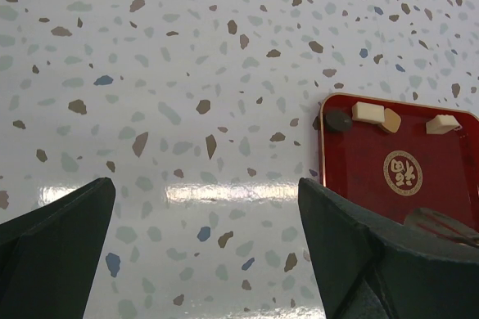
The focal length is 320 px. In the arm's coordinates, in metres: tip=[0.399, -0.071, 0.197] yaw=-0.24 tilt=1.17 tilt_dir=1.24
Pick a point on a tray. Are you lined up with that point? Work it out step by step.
Tray: pixel (359, 158)
Where the gripper would land, going straight down: (175, 212)
Gap right in the picture: about 0.215 m
Gap up in the picture: about 0.064 m
Picture right, in the arm's axes = (cos(yaw), sin(yaw)) = (cos(-0.24), sin(-0.24)) = (0.971, -0.238)
Picture up, in the arm's axes = (-sin(yaw), cos(yaw)) = (0.238, 0.971)
Move = gap right * picture right + gap up * picture up = 0.215 * (0.971, -0.238) + 0.064 * (0.238, 0.971) = (0.224, 0.011) m
New position = tip + move = (0.399, -0.071) + (0.224, 0.011) = (0.623, -0.060) m
Distance to move = sqrt(0.224^2 + 0.011^2) = 0.224 m
Lined up (within 0.02 m)? 0.224 >= 0.02, so no
